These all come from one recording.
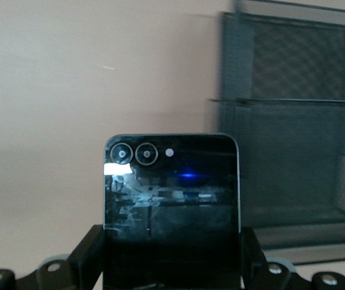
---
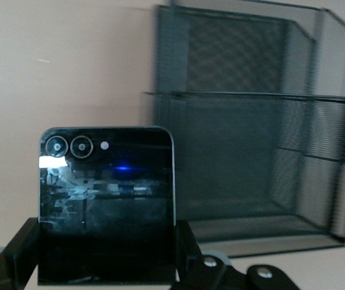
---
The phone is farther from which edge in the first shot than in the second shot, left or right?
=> left
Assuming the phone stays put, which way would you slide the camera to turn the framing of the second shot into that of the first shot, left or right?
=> left
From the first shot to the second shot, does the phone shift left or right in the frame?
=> left
